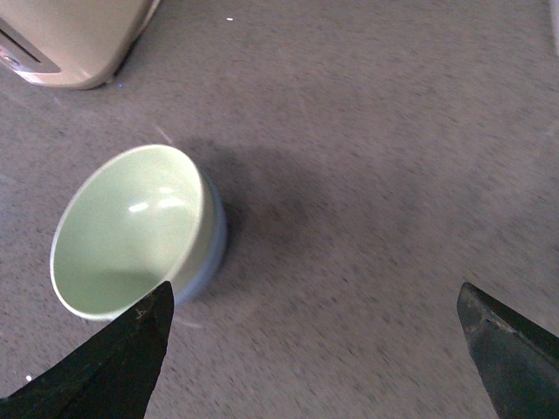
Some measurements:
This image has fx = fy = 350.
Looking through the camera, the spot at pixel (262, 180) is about 12.5in away.
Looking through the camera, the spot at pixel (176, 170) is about 10.8in away.
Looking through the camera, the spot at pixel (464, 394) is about 8.8in away.
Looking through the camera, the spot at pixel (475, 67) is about 11.7in away.
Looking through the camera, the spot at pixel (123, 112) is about 15.7in away.
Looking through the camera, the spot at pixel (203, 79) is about 15.0in away.
